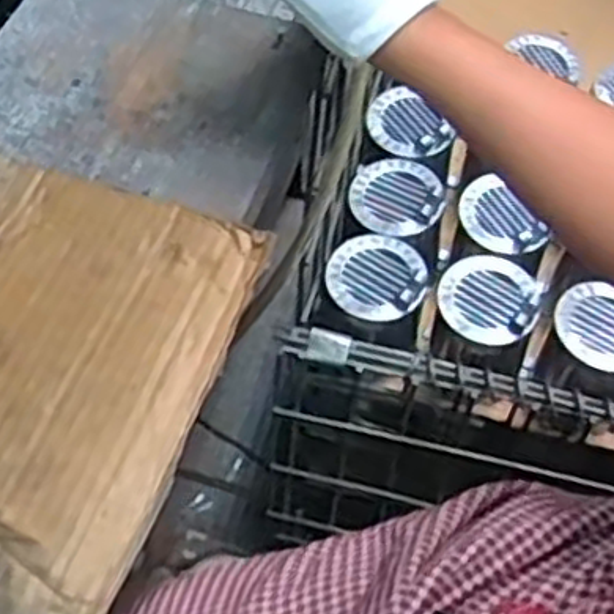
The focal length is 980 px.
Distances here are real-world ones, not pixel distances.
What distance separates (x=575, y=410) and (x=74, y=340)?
18.72 inches

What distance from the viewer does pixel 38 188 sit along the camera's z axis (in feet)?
1.797

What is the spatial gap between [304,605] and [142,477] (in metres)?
0.179

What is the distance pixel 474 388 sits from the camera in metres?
0.834

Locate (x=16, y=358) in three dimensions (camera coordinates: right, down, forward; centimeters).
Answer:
(-13.9, 2.3, 49.4)

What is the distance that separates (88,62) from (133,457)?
261 mm

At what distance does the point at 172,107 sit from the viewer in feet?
1.895

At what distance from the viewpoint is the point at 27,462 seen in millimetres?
475

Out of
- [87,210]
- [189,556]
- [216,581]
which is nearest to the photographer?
[87,210]

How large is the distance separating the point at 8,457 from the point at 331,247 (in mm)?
456

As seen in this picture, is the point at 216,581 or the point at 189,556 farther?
the point at 189,556

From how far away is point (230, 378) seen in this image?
1.338 metres

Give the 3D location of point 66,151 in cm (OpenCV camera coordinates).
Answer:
(-13.8, -9.0, 57.1)

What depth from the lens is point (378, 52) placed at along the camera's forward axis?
48.6 cm

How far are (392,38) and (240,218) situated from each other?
0.145 metres

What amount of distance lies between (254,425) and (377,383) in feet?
1.527

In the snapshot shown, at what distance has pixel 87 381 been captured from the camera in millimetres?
485

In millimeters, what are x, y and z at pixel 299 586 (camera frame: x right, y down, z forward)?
(-3, 162, 615)

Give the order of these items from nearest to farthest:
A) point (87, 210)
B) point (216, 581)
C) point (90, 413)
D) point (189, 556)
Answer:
point (90, 413)
point (87, 210)
point (216, 581)
point (189, 556)

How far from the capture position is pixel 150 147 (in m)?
0.567

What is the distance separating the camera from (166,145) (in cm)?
56.8

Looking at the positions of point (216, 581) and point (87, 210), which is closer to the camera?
point (87, 210)
